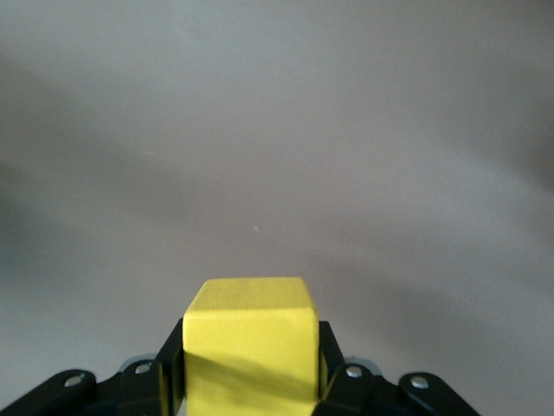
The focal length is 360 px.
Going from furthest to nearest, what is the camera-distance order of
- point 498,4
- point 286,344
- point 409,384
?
point 498,4 → point 286,344 → point 409,384

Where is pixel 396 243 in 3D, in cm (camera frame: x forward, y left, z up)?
(38.8, -13.1, -3.9)

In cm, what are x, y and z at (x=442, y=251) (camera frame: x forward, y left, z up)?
(38.3, -18.1, -4.7)

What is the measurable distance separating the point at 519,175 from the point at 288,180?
0.236 metres

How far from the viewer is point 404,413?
0.330ft

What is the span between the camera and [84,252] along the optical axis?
0.448 m

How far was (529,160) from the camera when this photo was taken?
350 millimetres

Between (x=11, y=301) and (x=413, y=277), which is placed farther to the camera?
(x=11, y=301)

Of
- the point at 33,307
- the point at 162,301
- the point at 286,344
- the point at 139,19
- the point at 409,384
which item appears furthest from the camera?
the point at 33,307

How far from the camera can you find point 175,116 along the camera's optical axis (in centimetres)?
39.1

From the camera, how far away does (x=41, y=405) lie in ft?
0.319

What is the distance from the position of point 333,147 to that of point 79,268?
35.4cm

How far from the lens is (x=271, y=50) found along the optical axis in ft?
1.186

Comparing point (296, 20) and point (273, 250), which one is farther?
point (273, 250)

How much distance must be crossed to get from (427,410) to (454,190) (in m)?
0.318

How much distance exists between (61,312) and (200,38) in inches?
15.56

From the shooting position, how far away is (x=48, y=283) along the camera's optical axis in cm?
46.7

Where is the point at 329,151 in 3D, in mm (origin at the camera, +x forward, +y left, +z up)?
(376, -55, 60)

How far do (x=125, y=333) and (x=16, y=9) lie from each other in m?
0.399

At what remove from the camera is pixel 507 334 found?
394 mm

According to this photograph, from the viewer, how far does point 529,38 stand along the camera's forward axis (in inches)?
12.85

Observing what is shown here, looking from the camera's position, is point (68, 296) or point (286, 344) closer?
point (286, 344)

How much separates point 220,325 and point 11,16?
455 millimetres
